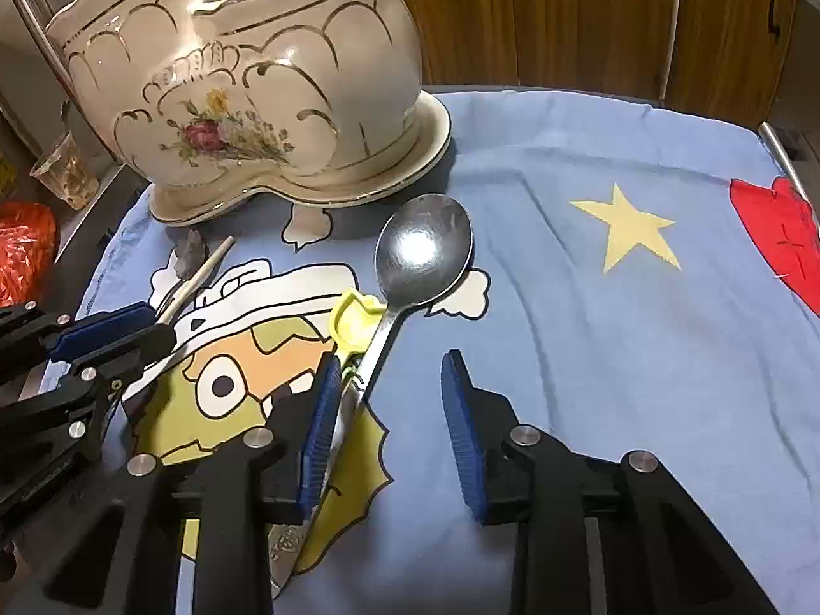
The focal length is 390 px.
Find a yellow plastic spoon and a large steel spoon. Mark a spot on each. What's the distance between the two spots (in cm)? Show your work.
Yellow plastic spoon: at (355, 320), depth ≈ 15.6 cm
Large steel spoon: at (425, 246), depth ≈ 15.6 cm
Offset in the image plane ≈ 4.0 cm
Depth offset = 15.6 − 15.6 = 0.0 cm
Total distance = √(offset in the image plane² + depth offset²) = √(4.0² + 0.0²) = 4.0 cm
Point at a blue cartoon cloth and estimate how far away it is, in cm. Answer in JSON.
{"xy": [616, 329], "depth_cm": 12.7}
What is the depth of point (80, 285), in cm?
37.3
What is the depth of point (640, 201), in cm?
15.3
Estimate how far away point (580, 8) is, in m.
0.685
